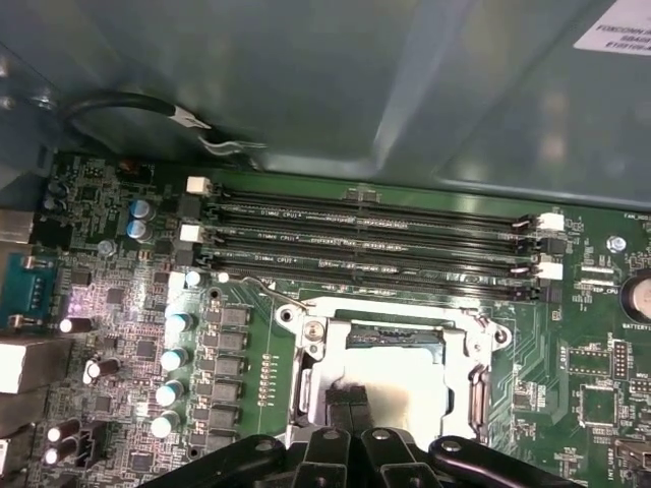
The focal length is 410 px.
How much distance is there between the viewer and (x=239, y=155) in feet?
0.569

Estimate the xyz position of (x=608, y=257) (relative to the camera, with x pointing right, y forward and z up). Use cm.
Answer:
(13.1, 18.3, -0.4)

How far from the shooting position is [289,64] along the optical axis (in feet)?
0.348

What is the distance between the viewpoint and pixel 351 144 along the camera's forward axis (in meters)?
0.154

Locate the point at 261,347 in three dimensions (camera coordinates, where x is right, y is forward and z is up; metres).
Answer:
(-0.026, 0.173, -0.042)

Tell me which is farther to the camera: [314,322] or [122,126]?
[314,322]

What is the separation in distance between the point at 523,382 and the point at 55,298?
0.207 meters

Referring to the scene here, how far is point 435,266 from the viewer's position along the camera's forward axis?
17.8 centimetres

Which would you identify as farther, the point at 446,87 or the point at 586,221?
the point at 586,221

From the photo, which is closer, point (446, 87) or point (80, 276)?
point (446, 87)

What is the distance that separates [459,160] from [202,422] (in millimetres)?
148

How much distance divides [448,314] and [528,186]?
2.58 inches

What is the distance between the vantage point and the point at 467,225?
0.181 meters

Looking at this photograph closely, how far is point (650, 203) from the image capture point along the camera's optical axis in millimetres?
179

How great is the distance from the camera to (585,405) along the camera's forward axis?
174 millimetres

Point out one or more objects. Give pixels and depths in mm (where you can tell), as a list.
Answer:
- silvery cpu [407,377]: 166 mm
- thin wire lever [285,297]

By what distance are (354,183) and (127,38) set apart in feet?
0.349

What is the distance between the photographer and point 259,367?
172mm
